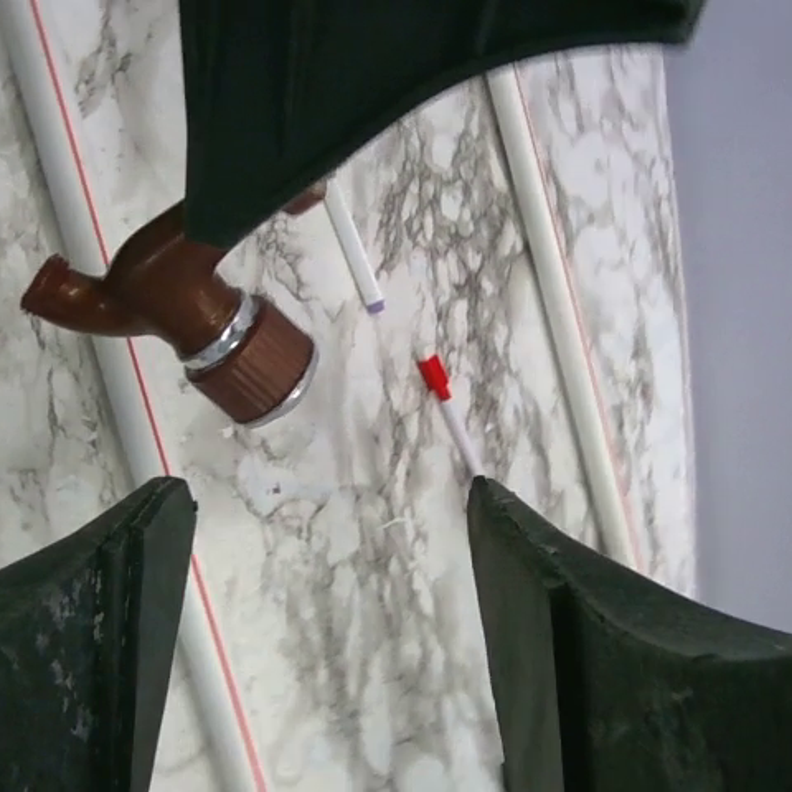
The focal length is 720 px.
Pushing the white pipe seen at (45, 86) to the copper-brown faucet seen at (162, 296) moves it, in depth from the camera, closer
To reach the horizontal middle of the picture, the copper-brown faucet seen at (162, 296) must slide right.
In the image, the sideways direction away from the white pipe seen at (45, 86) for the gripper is right.
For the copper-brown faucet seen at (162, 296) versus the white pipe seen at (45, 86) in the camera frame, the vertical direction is down.
